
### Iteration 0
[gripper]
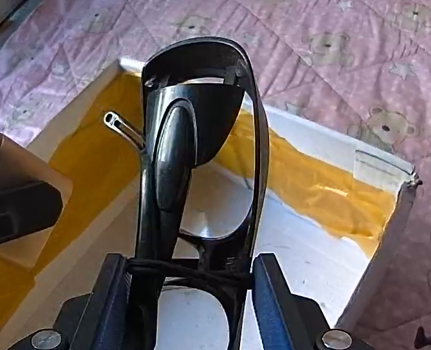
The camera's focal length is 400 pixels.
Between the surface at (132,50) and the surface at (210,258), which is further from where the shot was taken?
the surface at (132,50)

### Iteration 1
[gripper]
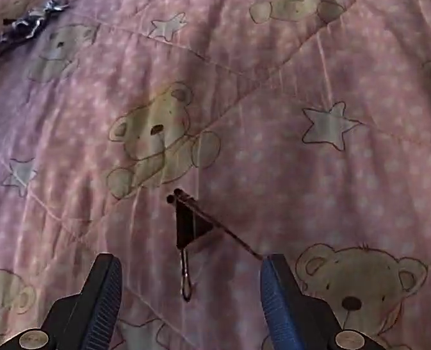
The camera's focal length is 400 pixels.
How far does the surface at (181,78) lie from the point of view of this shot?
212 millimeters
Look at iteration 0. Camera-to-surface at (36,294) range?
313 millimeters
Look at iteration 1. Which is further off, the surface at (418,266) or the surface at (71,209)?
the surface at (71,209)
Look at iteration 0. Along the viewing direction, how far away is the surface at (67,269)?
327 millimeters
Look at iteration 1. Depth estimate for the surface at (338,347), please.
78 millimeters
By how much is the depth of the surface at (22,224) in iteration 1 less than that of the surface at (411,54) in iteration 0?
172 millimeters
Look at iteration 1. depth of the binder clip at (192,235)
168 millimeters
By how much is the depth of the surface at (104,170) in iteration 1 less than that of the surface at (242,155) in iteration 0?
89 millimeters
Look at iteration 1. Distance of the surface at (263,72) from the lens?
200 millimeters
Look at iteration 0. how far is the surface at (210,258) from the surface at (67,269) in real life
248 millimeters
